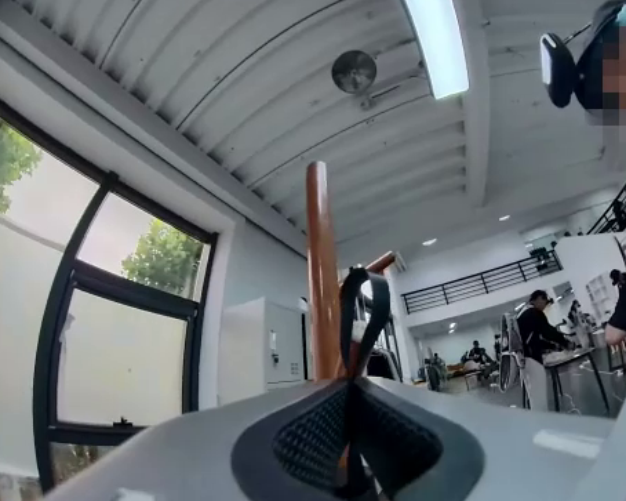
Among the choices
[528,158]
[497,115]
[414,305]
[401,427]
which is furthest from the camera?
[414,305]

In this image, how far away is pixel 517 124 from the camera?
1.110 m

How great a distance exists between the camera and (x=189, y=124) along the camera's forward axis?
1324mm

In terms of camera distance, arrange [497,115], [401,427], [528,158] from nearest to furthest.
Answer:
[401,427] < [497,115] < [528,158]

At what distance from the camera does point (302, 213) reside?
2.198 m

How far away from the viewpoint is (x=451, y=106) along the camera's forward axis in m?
1.156

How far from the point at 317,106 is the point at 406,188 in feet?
3.776

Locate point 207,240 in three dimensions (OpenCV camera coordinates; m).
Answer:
(-0.929, -0.097, 1.807)

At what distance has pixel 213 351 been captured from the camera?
123.1 cm

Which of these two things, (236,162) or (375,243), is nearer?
(236,162)

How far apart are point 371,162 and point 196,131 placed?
1.359 meters

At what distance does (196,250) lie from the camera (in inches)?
68.52

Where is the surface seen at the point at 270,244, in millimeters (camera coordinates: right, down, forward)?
(-419, -58, 2106)

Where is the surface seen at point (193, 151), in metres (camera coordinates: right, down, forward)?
(-0.890, -0.737, 1.436)

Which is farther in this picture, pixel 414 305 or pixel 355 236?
pixel 414 305

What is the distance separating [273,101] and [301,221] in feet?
4.113

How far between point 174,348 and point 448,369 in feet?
23.527

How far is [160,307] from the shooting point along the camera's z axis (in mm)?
1266

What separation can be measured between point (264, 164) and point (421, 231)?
5.540ft

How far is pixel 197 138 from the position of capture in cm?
142.9

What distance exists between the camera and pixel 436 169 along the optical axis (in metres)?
1.650

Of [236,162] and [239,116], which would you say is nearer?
[239,116]

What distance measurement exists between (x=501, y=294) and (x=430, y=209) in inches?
226.94
